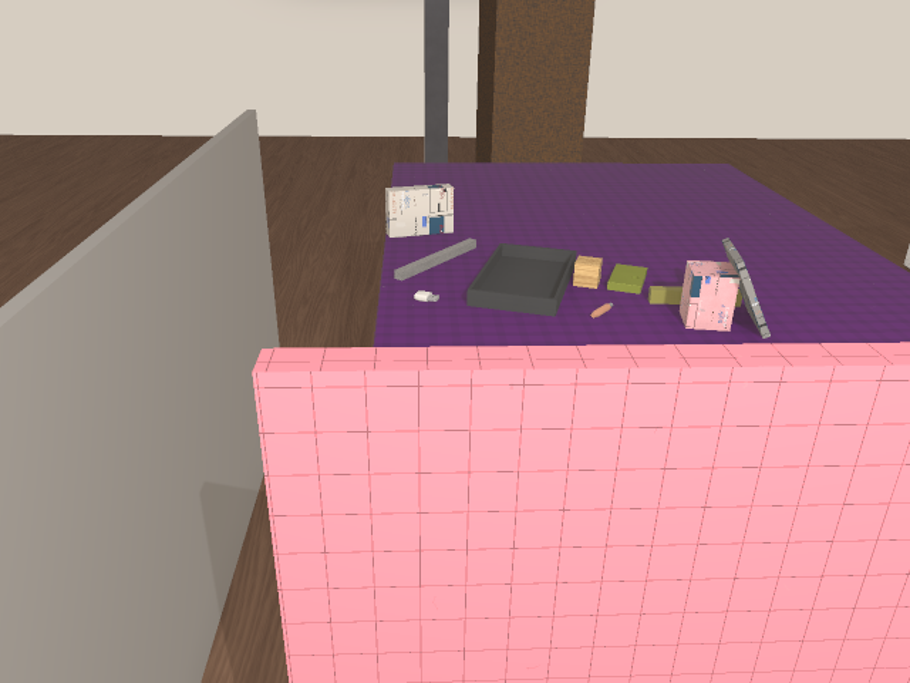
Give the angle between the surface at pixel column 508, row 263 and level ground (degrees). 1
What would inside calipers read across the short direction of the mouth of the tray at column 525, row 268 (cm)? 10.8
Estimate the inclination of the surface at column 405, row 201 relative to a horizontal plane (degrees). 90
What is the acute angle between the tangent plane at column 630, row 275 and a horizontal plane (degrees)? 1
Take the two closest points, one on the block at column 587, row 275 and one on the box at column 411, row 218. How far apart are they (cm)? 27.1
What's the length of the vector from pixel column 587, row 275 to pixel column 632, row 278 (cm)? 6.5
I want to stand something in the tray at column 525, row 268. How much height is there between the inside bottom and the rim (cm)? 1.9
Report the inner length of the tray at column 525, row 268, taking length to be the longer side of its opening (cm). 19.1
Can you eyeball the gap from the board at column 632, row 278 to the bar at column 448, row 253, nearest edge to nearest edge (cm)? 22.6
